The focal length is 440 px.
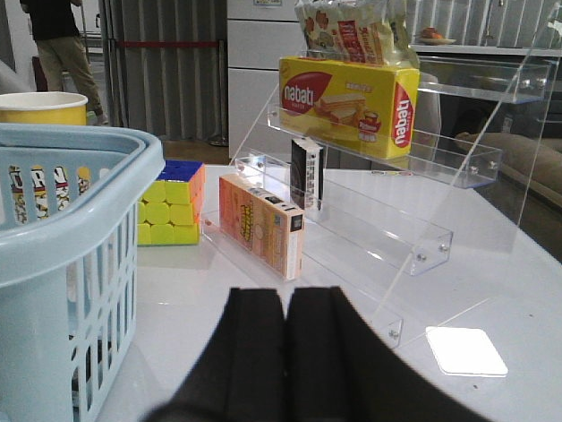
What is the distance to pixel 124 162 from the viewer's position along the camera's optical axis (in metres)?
0.295

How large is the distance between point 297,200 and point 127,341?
237 mm

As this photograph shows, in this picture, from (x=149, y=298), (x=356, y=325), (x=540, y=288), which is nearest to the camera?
(x=356, y=325)

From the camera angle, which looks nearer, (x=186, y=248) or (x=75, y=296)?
(x=75, y=296)

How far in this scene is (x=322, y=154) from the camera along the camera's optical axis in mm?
487

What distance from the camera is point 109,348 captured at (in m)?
0.331

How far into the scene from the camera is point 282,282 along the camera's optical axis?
501 millimetres

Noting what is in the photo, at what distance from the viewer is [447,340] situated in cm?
42.5

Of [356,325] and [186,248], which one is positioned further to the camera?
[186,248]

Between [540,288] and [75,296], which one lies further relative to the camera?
[540,288]

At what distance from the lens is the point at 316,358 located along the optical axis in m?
0.087

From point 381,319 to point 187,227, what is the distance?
10.56 inches

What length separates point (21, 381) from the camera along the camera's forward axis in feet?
0.735

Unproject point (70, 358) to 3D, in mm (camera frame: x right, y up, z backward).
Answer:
(-118, -83, -251)

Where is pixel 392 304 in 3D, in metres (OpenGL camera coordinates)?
(0.119, -0.100, -0.477)

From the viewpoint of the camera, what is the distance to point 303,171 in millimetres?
493

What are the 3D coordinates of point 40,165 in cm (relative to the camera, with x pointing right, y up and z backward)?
(-20.2, 3.8, -37.0)

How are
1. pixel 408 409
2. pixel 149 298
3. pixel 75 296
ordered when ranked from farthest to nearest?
pixel 149 298 → pixel 75 296 → pixel 408 409

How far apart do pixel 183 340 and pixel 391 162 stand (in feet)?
0.885

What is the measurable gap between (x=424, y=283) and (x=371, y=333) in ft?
1.497

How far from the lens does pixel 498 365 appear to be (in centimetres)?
39.8

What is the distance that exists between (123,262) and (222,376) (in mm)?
268

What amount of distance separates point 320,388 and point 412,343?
37.1 centimetres
